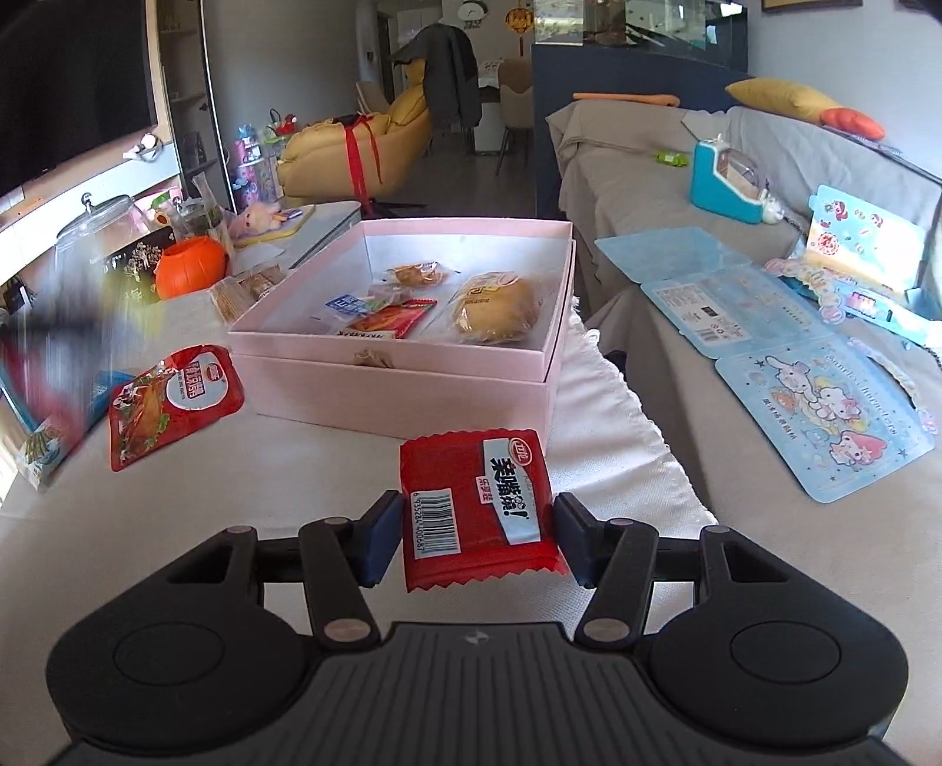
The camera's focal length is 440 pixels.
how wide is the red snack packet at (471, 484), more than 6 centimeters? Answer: no
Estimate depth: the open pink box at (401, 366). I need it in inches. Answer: 8.6 inches
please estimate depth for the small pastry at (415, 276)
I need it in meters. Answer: 0.379 meters
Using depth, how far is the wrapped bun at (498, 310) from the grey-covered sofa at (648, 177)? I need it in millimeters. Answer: 1034 millimeters
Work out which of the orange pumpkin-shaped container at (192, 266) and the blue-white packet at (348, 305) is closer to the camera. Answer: the blue-white packet
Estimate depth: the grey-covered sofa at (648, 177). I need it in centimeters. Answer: 104.5 centimeters
